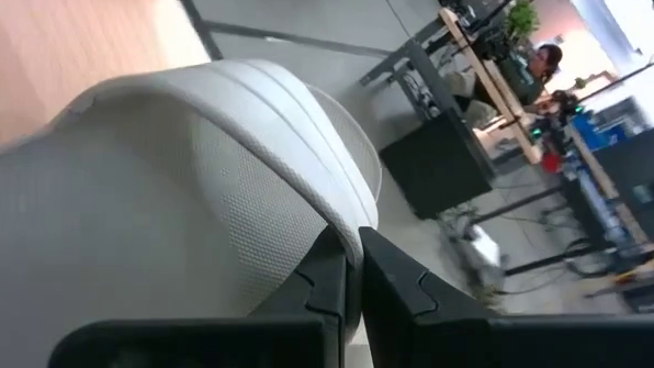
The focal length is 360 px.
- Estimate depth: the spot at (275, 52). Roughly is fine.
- about 87 in
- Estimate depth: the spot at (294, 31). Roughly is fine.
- about 98 in
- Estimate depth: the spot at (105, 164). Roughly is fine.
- about 4 in
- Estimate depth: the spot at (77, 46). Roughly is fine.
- about 8 in
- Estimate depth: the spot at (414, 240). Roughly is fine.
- about 92 in
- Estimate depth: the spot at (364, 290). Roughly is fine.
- about 4 in
